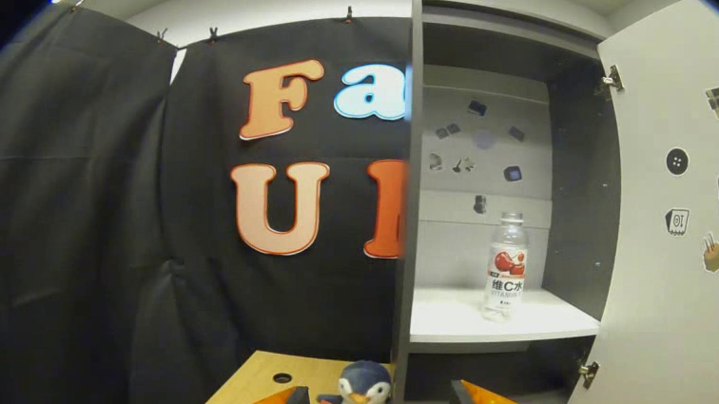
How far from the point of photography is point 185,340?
82.9 cm

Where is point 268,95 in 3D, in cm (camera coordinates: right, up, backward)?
(-30.4, 41.7, -94.3)

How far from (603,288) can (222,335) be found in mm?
1142

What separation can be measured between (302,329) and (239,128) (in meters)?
0.780

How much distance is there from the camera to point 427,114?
70.0 cm

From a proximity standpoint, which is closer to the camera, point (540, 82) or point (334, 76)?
point (540, 82)

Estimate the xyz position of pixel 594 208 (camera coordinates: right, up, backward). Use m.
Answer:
(0.447, 0.008, -0.457)

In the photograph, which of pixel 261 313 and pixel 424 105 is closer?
pixel 424 105

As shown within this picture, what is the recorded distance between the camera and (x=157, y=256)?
0.831 m

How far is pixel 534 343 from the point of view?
0.570 m

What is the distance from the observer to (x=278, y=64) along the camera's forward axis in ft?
3.156

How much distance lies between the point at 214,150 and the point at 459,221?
2.682 feet

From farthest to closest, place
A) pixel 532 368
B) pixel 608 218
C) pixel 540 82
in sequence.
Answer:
pixel 540 82 → pixel 532 368 → pixel 608 218

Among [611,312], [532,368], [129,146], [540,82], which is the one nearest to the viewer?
[611,312]

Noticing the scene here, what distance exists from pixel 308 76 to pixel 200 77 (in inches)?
17.69

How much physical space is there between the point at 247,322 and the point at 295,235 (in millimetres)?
395

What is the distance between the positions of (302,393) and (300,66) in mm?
1069

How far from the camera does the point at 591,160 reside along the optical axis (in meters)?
0.479

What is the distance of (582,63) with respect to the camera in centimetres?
46.6

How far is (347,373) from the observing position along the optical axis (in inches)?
17.91

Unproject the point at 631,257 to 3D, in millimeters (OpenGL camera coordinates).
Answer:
(417, -72, -323)

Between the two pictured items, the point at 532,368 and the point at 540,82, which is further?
the point at 540,82

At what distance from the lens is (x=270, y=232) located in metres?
0.903
